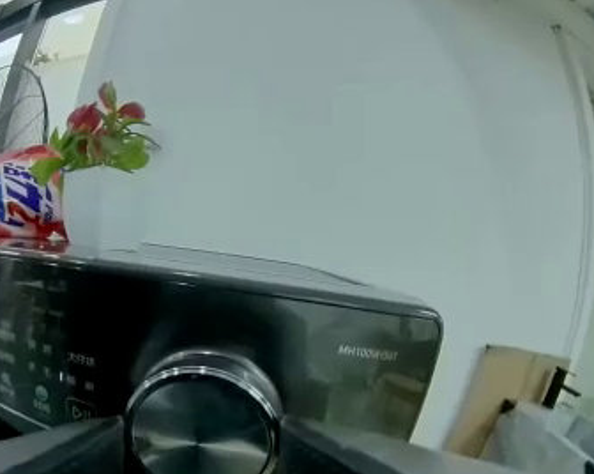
(1) Give the depth of the surface at (4, 78) relative to the camera. I need it in m. Roughly is fine. Tell me briefly.
Solution: Around 1.07m.
(2) For this photo, is the surface at (308, 435) or the surface at (426, 133) closer to the camera? Tell me briefly.
Solution: Going with the surface at (308, 435).
(3) I'd like to know which is nearer the camera: the surface at (172, 329) or the surface at (159, 161). Tell me briefly.
Solution: The surface at (172, 329), it seems.
(4) is the surface at (198, 467) more distant from the lens than the surface at (258, 87)
Answer yes or no.
Solution: No.
